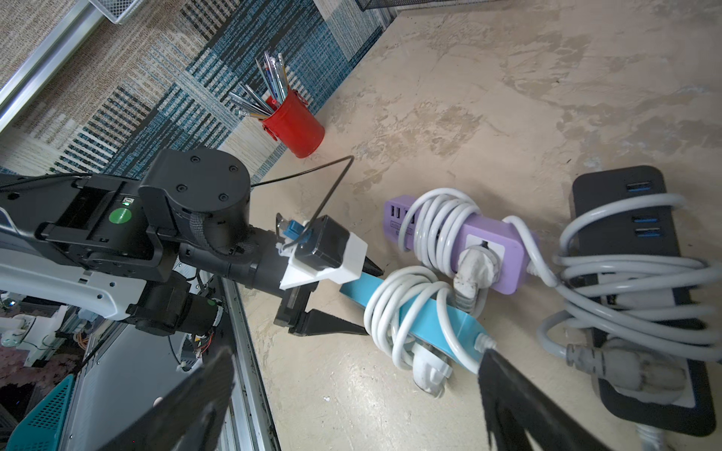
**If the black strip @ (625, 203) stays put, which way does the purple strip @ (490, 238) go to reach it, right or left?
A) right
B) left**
A)

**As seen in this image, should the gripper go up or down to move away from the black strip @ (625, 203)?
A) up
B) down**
B)

